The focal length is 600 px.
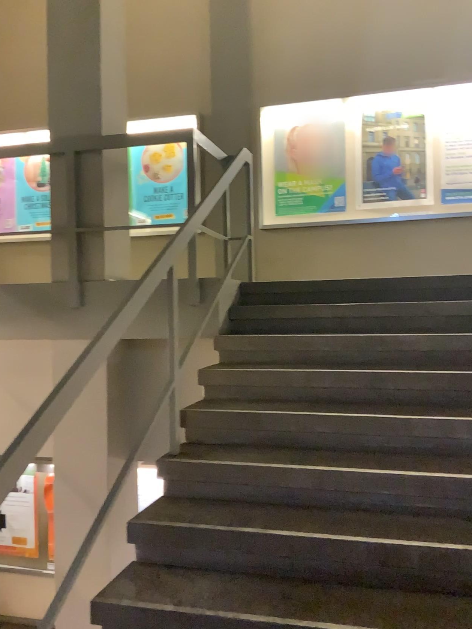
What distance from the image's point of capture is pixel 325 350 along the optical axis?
327cm

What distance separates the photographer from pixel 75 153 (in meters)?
3.72

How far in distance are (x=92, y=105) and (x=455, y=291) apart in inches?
99.8

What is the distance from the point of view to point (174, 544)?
7.55ft

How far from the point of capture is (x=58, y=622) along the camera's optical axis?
12.3 feet

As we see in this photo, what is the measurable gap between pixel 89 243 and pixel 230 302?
96 centimetres

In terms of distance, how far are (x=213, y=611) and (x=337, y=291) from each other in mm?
2274

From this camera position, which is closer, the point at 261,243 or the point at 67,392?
the point at 67,392

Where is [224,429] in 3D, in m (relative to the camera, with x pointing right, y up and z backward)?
(-0.05, -0.53, -2.81)

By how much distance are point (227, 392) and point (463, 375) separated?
116cm

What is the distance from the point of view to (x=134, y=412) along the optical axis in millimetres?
3913

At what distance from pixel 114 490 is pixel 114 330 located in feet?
6.82

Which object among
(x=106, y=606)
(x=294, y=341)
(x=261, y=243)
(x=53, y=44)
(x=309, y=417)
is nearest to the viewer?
(x=106, y=606)

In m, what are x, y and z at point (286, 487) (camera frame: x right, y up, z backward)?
(0.20, -0.70, -2.45)

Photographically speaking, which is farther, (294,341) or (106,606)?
(294,341)

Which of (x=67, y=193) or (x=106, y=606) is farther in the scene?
(x=67, y=193)

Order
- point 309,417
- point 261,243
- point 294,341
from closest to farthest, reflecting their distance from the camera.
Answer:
point 309,417
point 294,341
point 261,243

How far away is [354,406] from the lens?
282 centimetres

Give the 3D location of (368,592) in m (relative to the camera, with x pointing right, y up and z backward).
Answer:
(0.44, -0.93, -2.03)

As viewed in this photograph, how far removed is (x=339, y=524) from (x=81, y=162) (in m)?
2.66

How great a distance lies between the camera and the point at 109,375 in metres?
3.91

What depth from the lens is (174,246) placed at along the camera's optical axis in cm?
279

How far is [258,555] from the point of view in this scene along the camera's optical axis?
7.22ft
